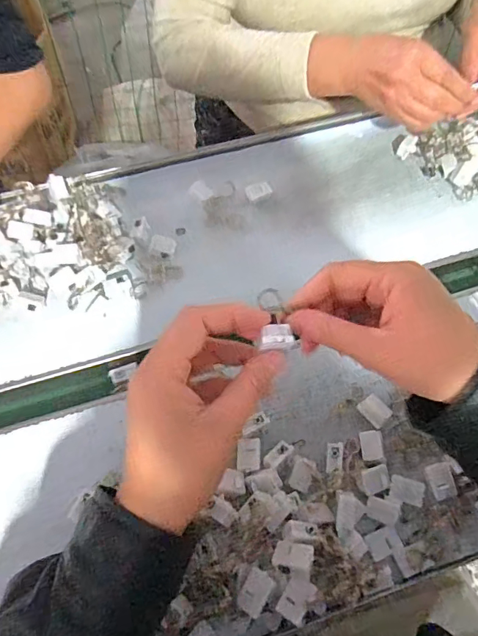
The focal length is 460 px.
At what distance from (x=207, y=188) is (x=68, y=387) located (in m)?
0.26

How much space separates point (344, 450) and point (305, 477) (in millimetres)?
45

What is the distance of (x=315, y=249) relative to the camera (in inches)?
20.22

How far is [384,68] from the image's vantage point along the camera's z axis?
0.46m

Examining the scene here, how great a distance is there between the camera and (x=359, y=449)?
0.40 m

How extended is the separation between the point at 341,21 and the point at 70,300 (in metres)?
0.45

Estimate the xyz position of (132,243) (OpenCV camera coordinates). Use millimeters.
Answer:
(-112, -78, 485)

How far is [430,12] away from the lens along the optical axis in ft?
1.90

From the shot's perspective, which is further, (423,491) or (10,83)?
(10,83)

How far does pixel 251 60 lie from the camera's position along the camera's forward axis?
1.762ft

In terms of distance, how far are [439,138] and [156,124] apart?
1177 mm

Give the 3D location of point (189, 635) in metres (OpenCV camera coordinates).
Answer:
(-0.036, 0.228, 0.331)

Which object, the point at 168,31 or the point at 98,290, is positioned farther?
the point at 168,31

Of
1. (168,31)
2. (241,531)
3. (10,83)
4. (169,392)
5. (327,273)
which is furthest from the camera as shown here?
(168,31)

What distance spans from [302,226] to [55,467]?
1.141 feet

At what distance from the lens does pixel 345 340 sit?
278 millimetres

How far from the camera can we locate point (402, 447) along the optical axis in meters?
0.40

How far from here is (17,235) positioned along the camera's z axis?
0.48 metres

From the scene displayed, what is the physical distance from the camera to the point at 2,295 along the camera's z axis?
45.4 centimetres

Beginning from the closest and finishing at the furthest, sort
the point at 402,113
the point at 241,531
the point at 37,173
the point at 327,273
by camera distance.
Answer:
1. the point at 327,273
2. the point at 241,531
3. the point at 402,113
4. the point at 37,173

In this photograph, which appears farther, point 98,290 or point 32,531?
point 98,290

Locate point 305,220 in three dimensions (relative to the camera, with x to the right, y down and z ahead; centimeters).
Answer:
(7.5, -11.1, 52.0)

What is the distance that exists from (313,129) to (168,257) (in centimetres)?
25.7
